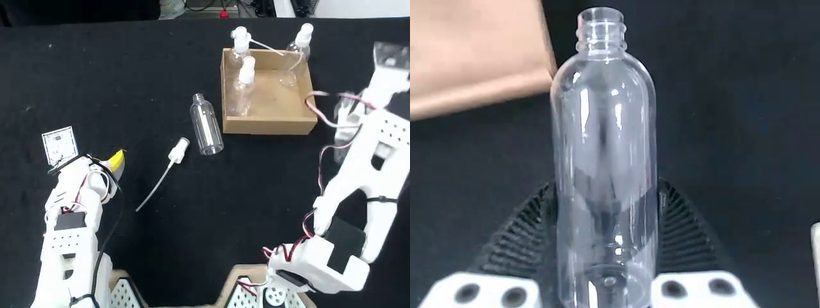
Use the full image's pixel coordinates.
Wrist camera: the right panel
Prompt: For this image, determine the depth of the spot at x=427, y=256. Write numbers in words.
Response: twenty-three centimetres

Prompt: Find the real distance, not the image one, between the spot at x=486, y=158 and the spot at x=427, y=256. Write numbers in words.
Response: nine centimetres

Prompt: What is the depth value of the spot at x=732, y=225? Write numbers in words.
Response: twenty-four centimetres

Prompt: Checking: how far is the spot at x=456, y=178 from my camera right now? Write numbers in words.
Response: twenty-three centimetres

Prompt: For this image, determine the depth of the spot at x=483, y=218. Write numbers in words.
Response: twenty-three centimetres

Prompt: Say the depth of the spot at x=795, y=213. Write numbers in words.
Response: twenty-four centimetres

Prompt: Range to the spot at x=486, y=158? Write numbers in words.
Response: twenty-three centimetres

